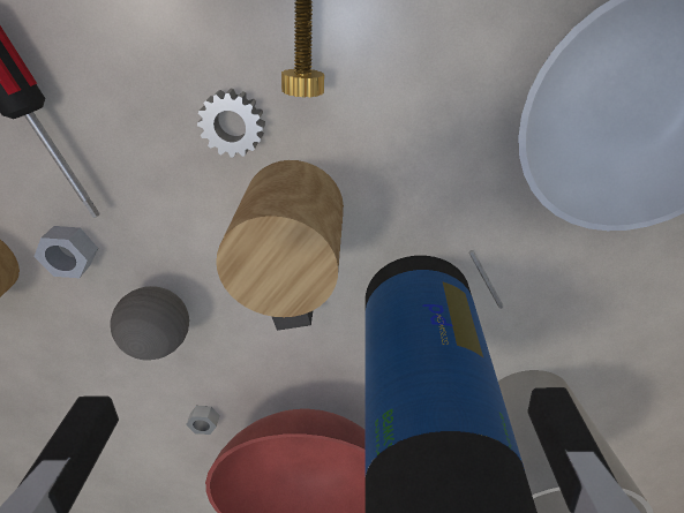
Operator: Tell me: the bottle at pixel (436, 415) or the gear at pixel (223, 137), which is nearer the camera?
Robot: the bottle
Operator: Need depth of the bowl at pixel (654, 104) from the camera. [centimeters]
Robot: approximately 22.5 centimeters
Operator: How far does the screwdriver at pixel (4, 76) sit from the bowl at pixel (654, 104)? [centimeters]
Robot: approximately 29.2 centimeters
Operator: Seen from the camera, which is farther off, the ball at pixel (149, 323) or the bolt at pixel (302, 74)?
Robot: the ball
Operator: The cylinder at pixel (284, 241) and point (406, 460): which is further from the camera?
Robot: the cylinder at pixel (284, 241)
